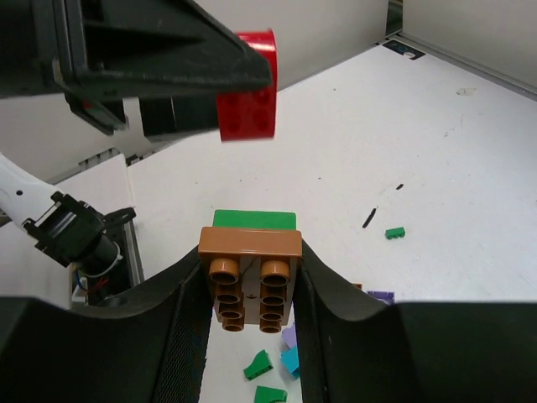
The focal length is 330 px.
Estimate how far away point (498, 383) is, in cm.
2.9
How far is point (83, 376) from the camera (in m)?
0.05
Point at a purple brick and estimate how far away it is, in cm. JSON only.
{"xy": [288, 333], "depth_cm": 37.1}
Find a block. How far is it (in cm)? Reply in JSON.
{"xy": [262, 364], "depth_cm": 37.4}
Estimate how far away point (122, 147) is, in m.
0.78
